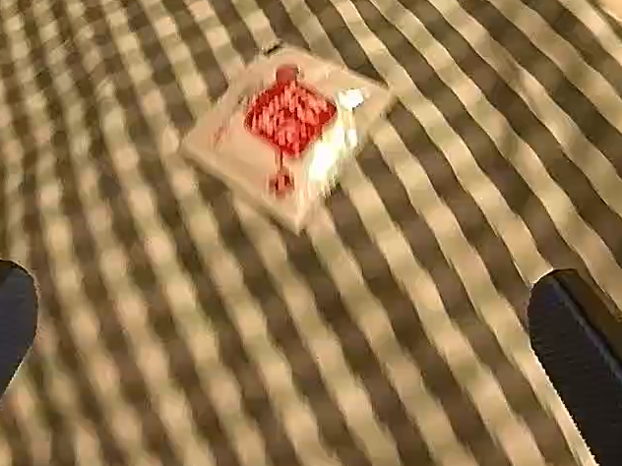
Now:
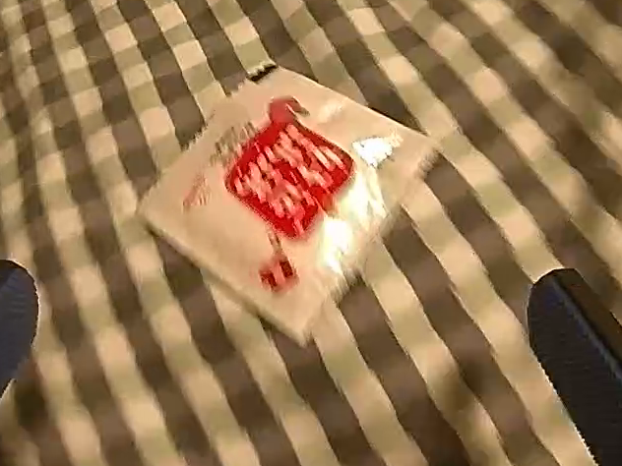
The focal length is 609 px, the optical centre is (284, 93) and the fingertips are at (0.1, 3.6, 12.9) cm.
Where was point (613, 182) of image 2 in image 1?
[527, 118]
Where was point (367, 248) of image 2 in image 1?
[345, 164]
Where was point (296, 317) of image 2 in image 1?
[294, 212]
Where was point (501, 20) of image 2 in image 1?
[449, 8]
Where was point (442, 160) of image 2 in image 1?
[400, 105]
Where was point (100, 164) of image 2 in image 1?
[151, 115]
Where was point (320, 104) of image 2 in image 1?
[313, 69]
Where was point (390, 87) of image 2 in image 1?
[365, 57]
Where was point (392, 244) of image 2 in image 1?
[362, 161]
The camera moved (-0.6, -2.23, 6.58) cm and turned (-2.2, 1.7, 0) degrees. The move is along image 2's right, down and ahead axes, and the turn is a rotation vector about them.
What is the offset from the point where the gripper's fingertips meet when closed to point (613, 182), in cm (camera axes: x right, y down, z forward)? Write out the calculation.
In image 1: (527, 118)
Lens distortion: too large to triangulate
Depth by eye ≈ 14.4 cm
Right of the camera ≈ 8.8 cm
Down from the camera ≈ 2.4 cm
Offset = (right, down, depth) - fingertips = (8.8, 2.4, 14.4) - (0.1, 3.6, 12.9) = (8.7, -1.2, 1.5) cm
Between the fingers? no
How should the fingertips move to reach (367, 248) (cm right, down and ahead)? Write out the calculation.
In image 1: (345, 164)
Lens distortion: small
Without the rotation = (345, 164) rotated by (2.2, -1.7, 0) degrees = (327, 140)
Disparity in y = 140 - 248 = -108 px
Pixels from centre = 140 - 93 = 47 px
Depth = (focal length * move down - pixels from centre * move ahead) / disparity = (609 * (-2.23) - 47 * 6.58) / (-108) = (-1358.07 - 309.26) / (-108) = -1667.33 / (-108) = 15.4 cm
Right of the camera ≈ 2.2 cm
Down from the camera ≈ 4.1 cm
Offset = (right, down, depth) - fingertips = (2.2, 4.1, 15.4) - (0.1, 3.6, 12.9) = (2.1, 0.5, 2.5) cm
Between the fingers? no
